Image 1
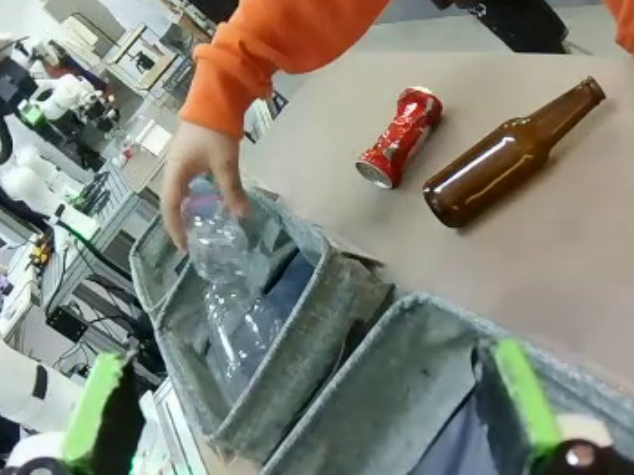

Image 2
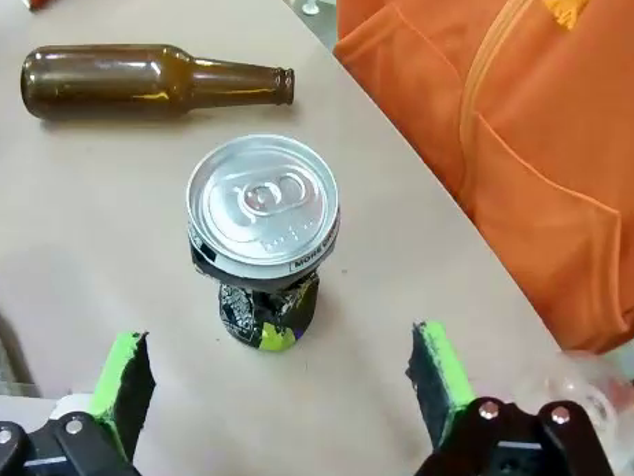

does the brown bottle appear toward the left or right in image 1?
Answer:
right
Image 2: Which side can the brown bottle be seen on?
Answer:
left
